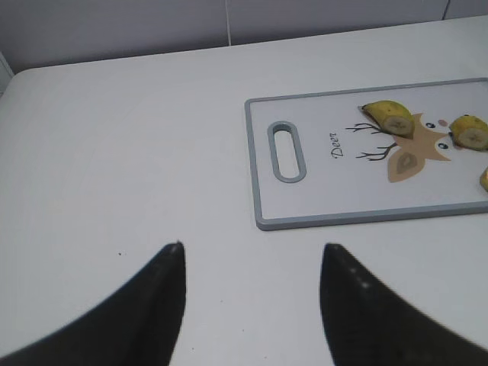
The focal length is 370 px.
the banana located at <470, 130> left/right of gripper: right
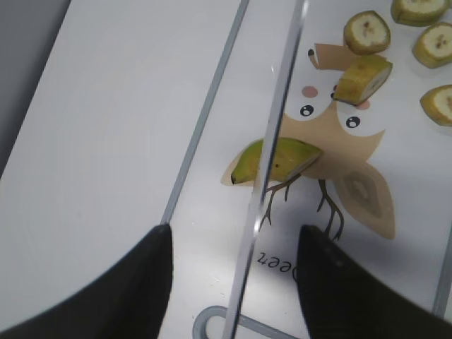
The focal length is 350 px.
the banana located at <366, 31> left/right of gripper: right
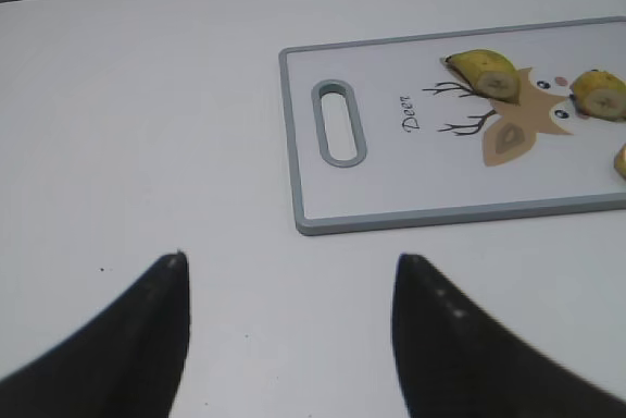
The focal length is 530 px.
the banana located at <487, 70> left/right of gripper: right
